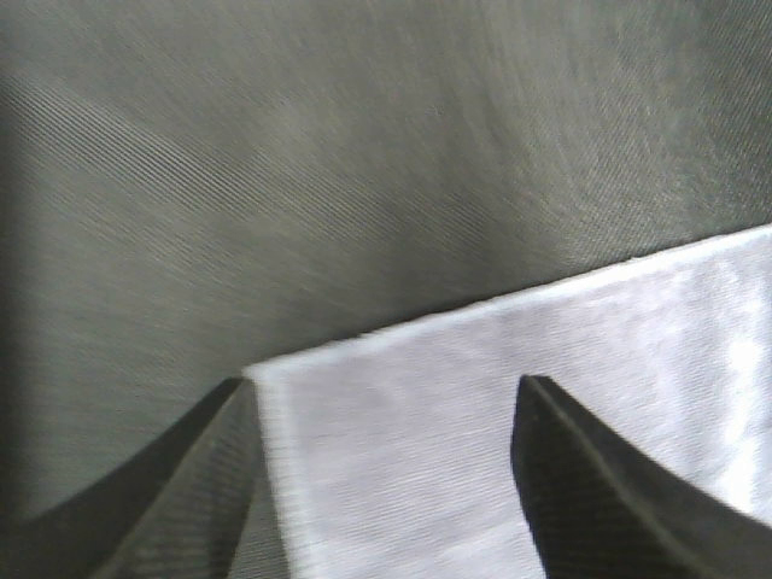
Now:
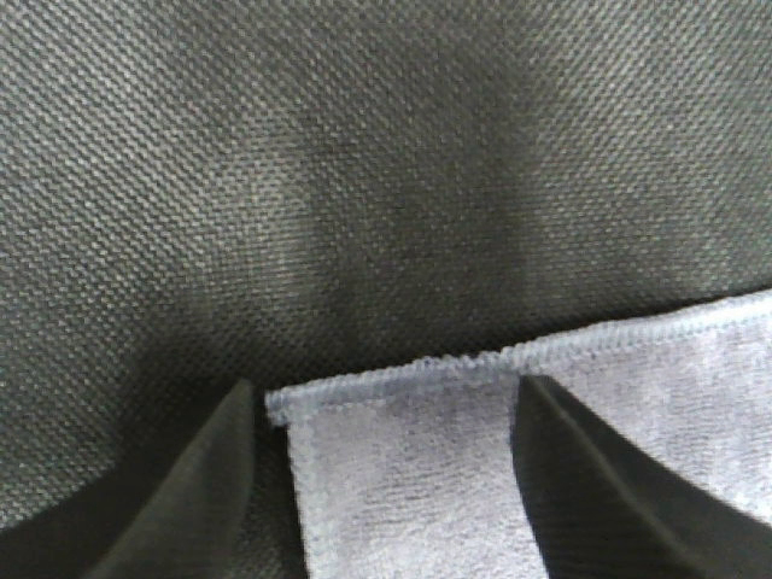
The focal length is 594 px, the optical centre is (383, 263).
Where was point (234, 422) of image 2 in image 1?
on the gripper
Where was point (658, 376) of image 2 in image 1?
[471, 347]
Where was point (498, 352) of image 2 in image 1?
[373, 335]
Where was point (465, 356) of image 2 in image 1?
[353, 338]
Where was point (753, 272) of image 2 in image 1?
[521, 282]
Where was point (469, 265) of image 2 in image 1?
[353, 285]
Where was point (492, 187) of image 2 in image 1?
[363, 241]
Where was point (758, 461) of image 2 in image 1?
hidden
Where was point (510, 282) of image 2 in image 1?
[377, 294]
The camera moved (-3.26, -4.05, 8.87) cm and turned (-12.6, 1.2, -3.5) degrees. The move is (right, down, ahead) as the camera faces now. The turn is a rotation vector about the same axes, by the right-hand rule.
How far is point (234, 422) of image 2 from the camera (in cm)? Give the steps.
In image 1: it moves with the camera, so can't triangulate
Estimated depth ≈ 10.3 cm
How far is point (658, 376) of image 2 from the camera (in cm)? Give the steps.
In image 1: (471, 347)
Lens distortion: small
Without the rotation = (471, 347) rotated by (12.6, -1.2, 3.5) degrees = (456, 221)
Parallax in x = 456 − 658 = -202 px
Pixels from centre = 456 − 383 = 73 px
Depth = (focal length × move right − pixels from centre × move ahead) / parallax = (594 × (-3.26) − 73 × 8.87) / (-202) = (-1936.44 − 647.51) / (-202) = -2583.95 / (-202) = 12.8 cm
